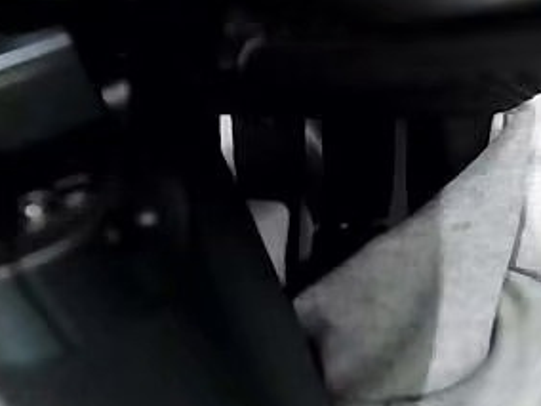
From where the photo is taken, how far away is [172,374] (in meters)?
0.07

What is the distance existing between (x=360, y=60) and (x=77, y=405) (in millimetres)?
55

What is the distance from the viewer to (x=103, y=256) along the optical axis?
6.1 centimetres

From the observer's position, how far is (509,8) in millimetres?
59

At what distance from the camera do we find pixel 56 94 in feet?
0.20

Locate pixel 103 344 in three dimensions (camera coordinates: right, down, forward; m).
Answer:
(-0.019, 0.017, 0.067)

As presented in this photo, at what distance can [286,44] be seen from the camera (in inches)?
2.63

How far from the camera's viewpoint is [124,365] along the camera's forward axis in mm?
69

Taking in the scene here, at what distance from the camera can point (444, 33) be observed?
0.06 m

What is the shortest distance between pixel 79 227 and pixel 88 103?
0.50 inches

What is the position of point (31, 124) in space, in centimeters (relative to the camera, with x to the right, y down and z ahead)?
(-2.5, -0.8, 6.1)

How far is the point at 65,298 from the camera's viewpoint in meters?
0.06

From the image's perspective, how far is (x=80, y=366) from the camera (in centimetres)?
6.8

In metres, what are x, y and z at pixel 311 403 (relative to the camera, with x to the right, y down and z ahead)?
(0.006, 0.032, 0.088)
